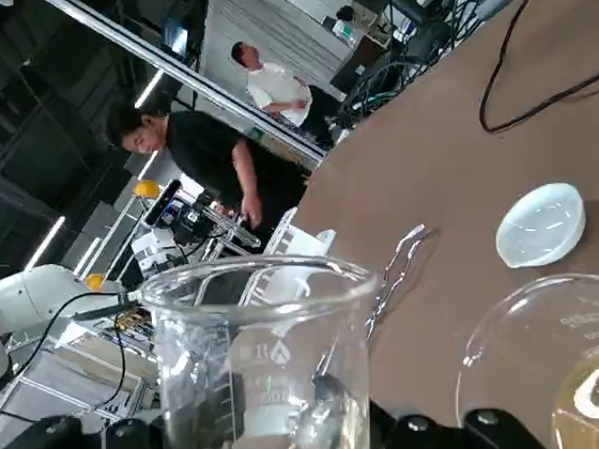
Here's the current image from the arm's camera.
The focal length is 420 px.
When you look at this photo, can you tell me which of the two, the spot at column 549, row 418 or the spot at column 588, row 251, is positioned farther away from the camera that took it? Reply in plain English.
It's the spot at column 588, row 251.
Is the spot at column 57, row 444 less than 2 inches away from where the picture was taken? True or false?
False.
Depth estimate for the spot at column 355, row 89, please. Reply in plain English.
It's roughly 45.1 inches from the lens.
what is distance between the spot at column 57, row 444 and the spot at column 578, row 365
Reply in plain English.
Roughly 7.8 inches.
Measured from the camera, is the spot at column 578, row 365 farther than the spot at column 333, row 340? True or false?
True.
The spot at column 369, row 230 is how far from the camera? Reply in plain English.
The spot at column 369, row 230 sits about 25.3 inches away.
